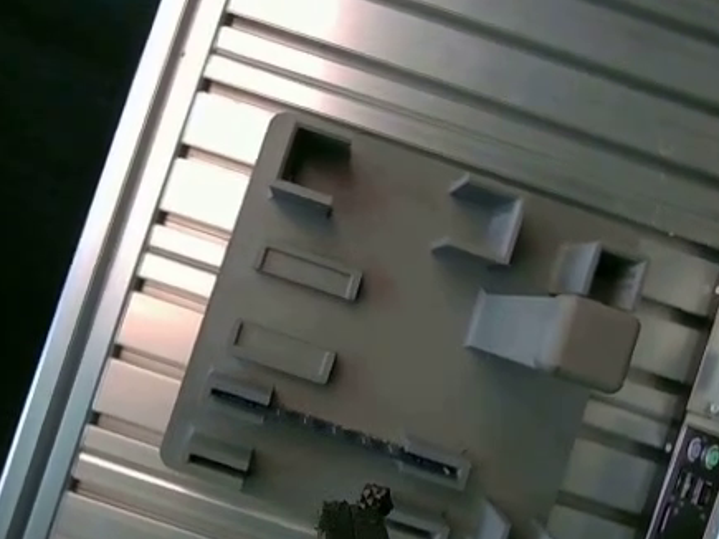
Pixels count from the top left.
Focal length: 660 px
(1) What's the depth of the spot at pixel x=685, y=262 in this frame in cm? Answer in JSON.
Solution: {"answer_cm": 38.8}
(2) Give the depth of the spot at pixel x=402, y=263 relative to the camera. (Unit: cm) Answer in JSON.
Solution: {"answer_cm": 36.8}
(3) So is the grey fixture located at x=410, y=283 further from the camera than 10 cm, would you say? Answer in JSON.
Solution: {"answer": true}
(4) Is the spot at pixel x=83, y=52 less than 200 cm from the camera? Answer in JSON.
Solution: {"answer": true}
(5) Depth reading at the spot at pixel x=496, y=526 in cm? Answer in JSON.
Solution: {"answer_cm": 34.0}
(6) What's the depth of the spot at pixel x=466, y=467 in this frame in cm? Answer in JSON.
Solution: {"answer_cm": 34.6}
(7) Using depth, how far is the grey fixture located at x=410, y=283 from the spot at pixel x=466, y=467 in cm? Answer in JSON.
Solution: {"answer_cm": 10.2}
